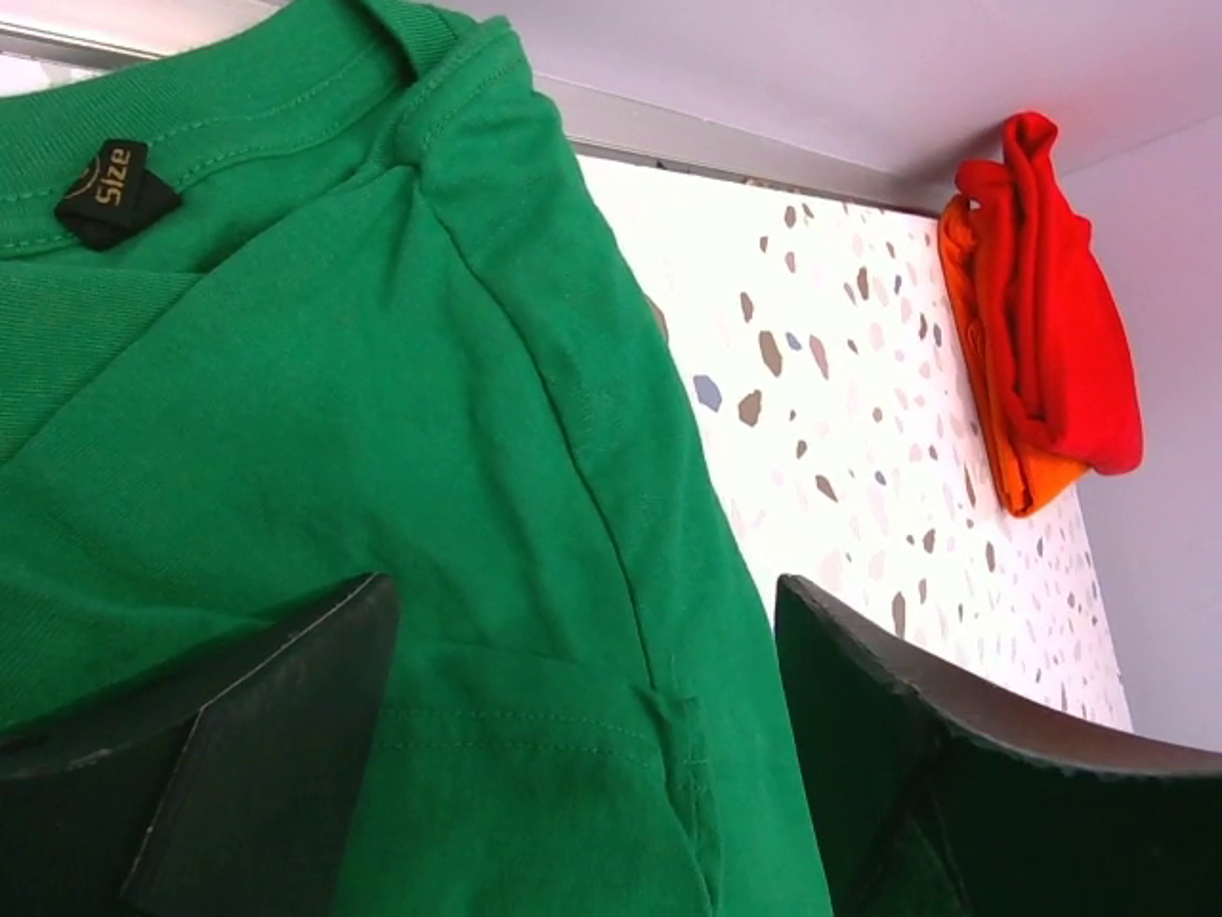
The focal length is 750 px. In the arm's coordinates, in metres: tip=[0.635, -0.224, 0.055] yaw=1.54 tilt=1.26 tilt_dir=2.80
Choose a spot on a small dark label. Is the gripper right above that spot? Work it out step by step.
Small dark label: pixel (117, 199)
Where the gripper would land: (513, 597)
Gap right in the image ≈ -0.086 m
Gap up in the image ≈ 0.058 m
Image right, in the arm's axes = (cos(yaw), sin(yaw)) = (cos(1.54), sin(1.54)) = (0.031, 1.000)
Image up, in the arm's axes = (-sin(yaw), cos(yaw)) = (-1.000, 0.031)
Move = gap right · image right + gap up · image up = -0.086 · (0.031, 1.000) + 0.058 · (-1.000, 0.031) = (-0.061, -0.084) m
New position = tip + move = (0.635, -0.224) + (-0.061, -0.084) = (0.574, -0.308) m
Length of the move = √((-0.061)² + (-0.084)²) = 0.104 m
Lined up (within 0.02 m)? 0.104 ≥ 0.02, so no
